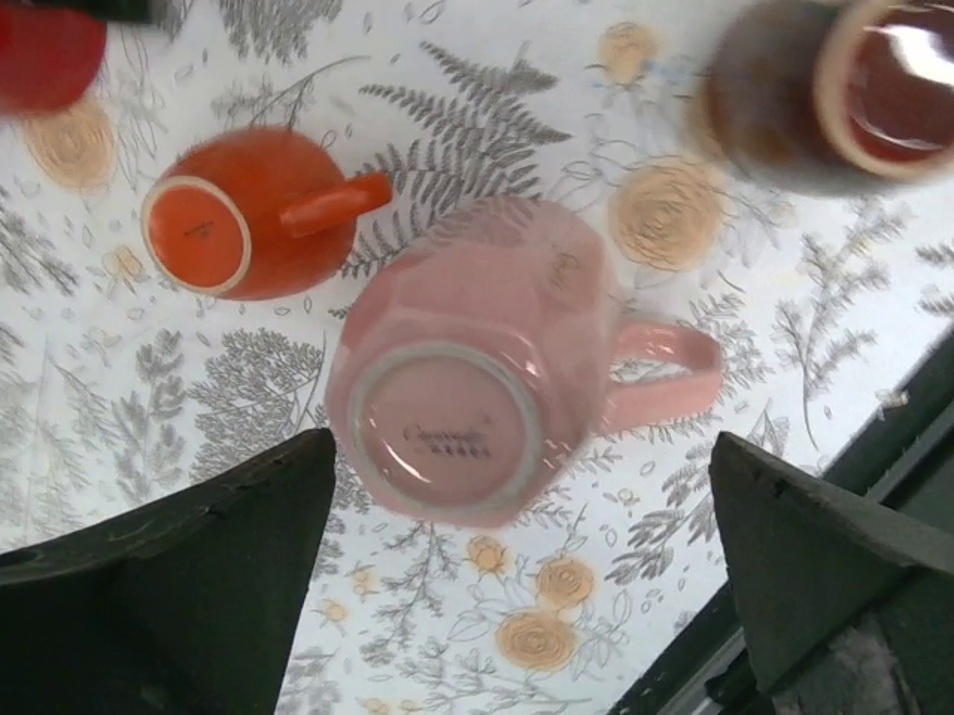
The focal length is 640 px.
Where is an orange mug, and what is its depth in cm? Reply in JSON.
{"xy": [254, 207], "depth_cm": 20.1}
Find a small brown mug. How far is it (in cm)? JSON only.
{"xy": [860, 96], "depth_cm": 13.5}
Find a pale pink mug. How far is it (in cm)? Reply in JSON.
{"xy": [474, 393], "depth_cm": 14.9}
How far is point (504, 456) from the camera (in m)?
0.154
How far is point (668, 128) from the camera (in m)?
0.224
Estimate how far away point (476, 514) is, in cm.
16.1
